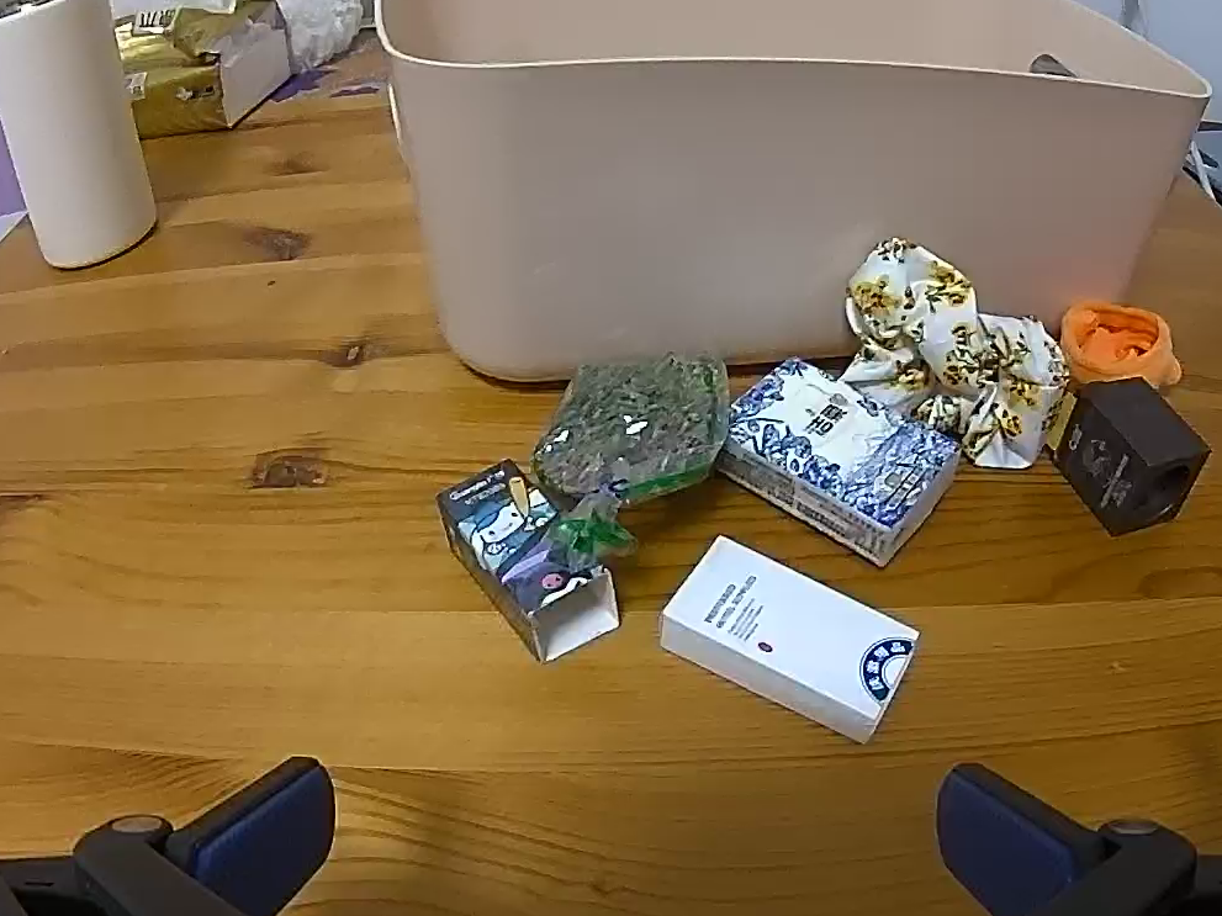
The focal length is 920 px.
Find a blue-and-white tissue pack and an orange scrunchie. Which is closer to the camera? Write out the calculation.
Blue-and-white tissue pack: at (811, 448), depth ~ 25.7 cm
Orange scrunchie: at (1106, 342), depth ~ 30.9 cm
Compare the depths: 25.7 < 30.9
Closer to the camera: blue-and-white tissue pack
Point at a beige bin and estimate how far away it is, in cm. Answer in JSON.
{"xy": [654, 141], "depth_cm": 23.1}
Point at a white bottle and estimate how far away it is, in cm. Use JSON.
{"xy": [52, 63], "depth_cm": 29.8}
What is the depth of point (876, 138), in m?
0.239
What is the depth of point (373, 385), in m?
0.307
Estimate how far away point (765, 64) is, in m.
0.216
